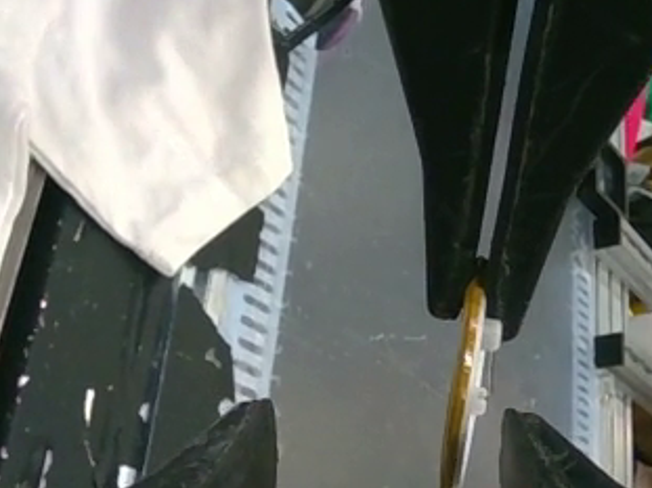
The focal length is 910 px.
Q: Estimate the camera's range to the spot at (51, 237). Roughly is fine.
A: roughly 366 millimetres
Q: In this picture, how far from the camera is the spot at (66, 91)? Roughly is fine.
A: roughly 378 millimetres
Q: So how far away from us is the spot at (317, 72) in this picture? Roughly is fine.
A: roughly 528 millimetres
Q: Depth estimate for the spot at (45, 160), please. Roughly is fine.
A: roughly 365 millimetres
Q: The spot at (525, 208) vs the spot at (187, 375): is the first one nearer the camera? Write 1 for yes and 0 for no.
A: 1
